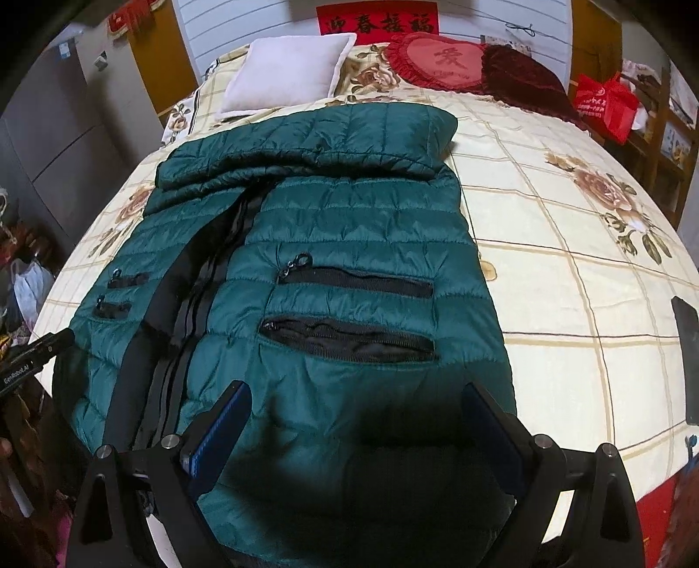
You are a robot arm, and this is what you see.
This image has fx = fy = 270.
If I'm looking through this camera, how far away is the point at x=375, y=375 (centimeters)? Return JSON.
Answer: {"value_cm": 14.0}
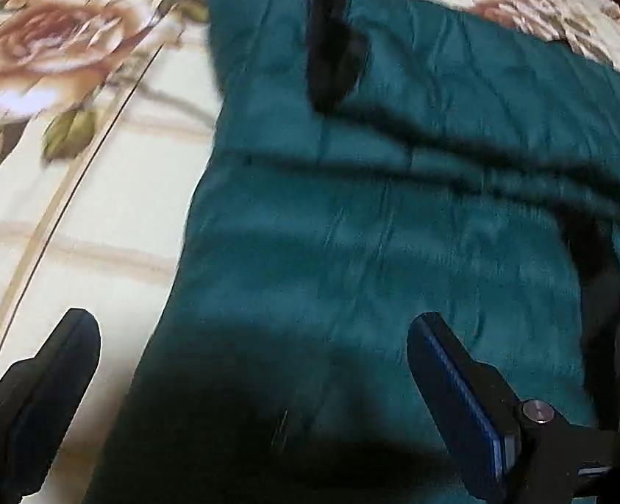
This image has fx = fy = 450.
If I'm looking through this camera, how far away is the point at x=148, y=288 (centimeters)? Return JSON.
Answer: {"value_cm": 20.6}
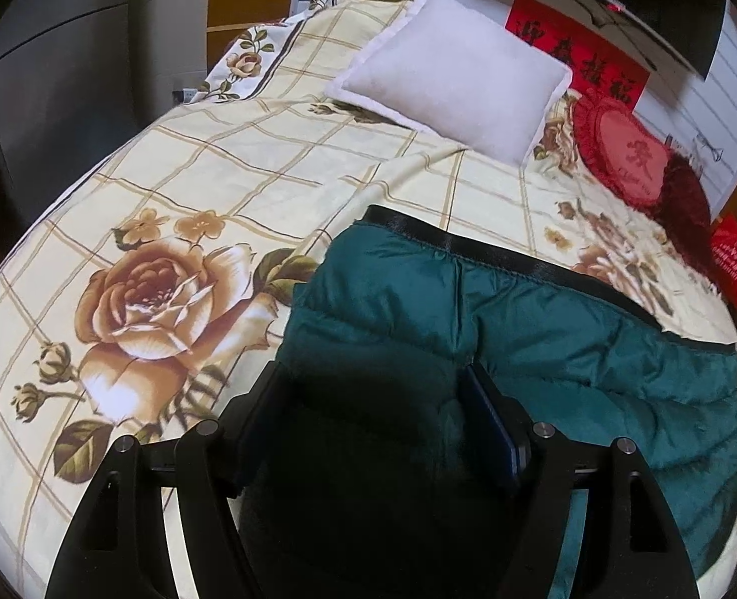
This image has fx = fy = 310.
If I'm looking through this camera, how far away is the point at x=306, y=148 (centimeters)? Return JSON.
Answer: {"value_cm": 36.4}
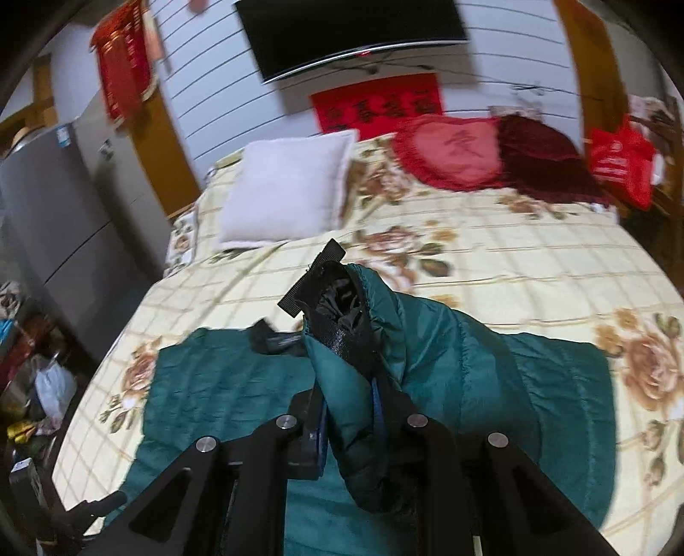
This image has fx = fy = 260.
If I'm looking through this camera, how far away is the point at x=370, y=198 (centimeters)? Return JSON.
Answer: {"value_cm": 80.2}
